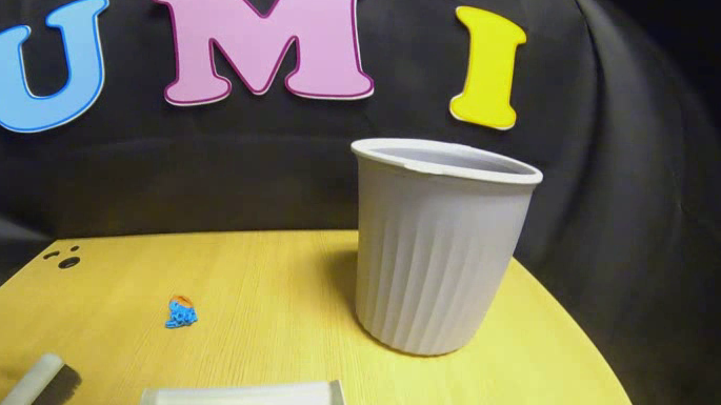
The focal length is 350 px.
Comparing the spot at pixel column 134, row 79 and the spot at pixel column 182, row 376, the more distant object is the spot at pixel column 134, row 79.
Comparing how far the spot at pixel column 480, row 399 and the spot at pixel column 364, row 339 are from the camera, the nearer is the spot at pixel column 480, row 399.
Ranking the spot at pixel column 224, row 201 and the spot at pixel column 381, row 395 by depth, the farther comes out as the spot at pixel column 224, row 201.
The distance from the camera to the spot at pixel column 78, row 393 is 21 centimetres.
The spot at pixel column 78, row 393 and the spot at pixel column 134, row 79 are 57 centimetres apart.
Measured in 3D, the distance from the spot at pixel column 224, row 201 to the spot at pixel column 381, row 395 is 49 centimetres.
